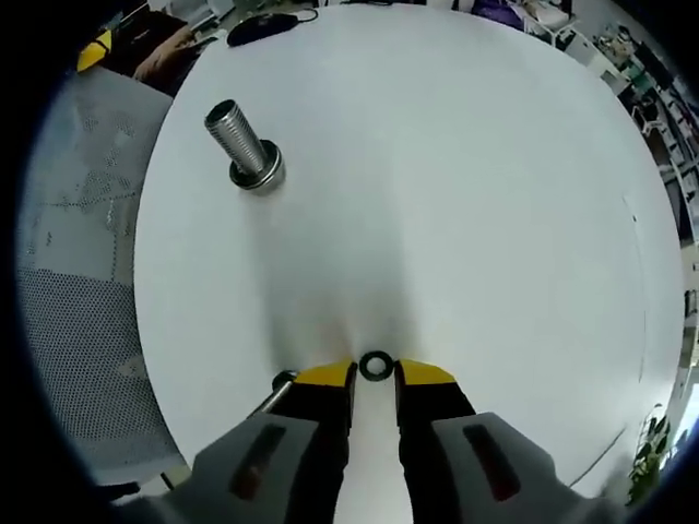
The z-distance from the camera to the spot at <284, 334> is 12 cm.
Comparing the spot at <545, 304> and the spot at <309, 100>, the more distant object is the spot at <309, 100>.
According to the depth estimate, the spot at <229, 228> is 14 cm from the camera.
